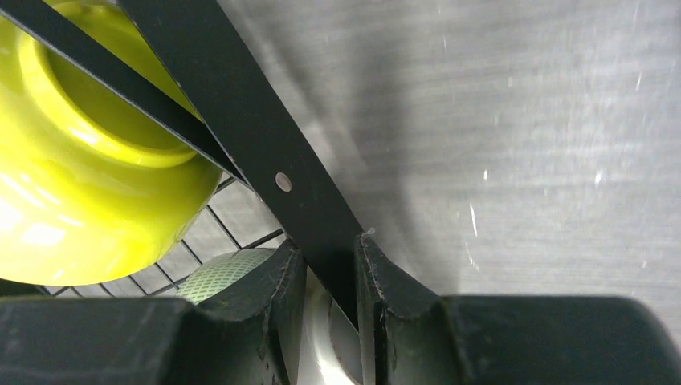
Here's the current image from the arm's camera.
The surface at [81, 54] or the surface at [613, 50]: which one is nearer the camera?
Closer: the surface at [81, 54]
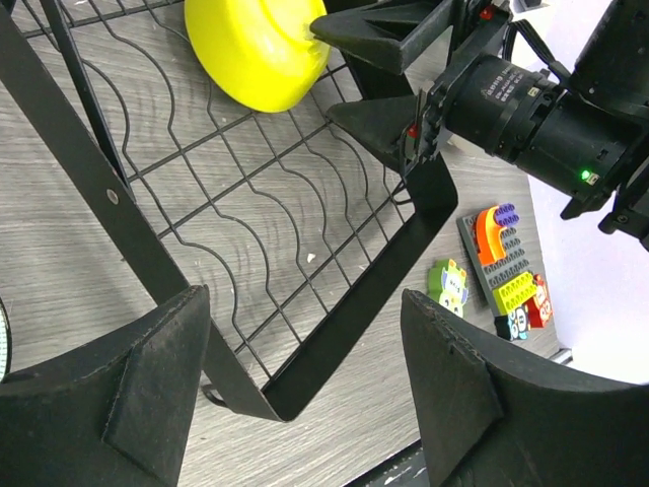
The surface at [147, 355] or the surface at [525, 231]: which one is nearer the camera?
Closer: the surface at [147, 355]
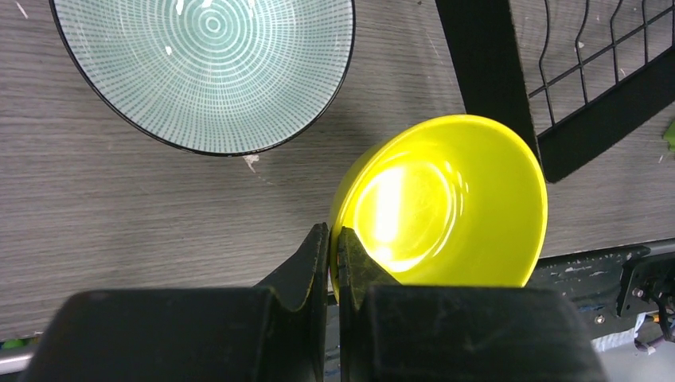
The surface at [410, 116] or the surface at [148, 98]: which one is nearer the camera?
Closer: the surface at [148, 98]
